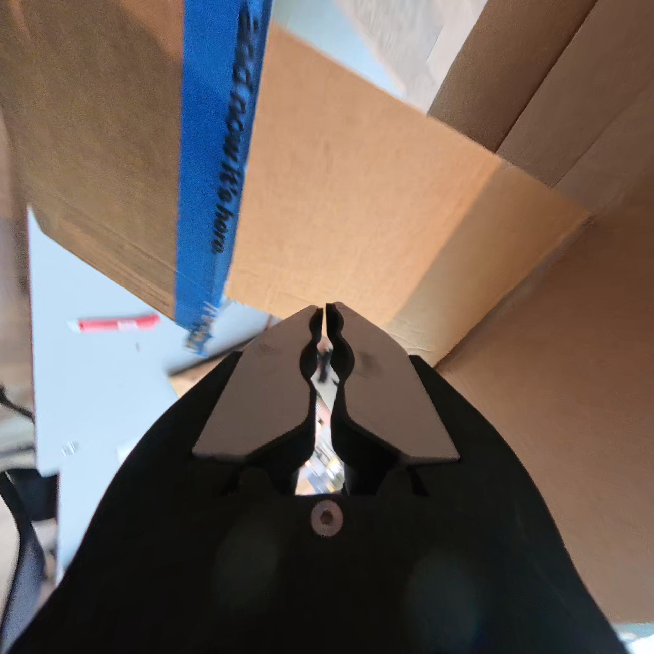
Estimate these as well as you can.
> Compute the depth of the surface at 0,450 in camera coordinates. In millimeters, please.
Looks like 1403 mm.
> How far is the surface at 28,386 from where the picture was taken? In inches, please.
It's about 50.9 in away.
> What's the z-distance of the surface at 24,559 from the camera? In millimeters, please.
929 mm.
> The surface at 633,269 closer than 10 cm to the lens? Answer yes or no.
No
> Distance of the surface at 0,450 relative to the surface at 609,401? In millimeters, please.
Looks like 2290 mm.
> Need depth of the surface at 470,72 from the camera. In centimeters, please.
It's about 27.2 cm away.
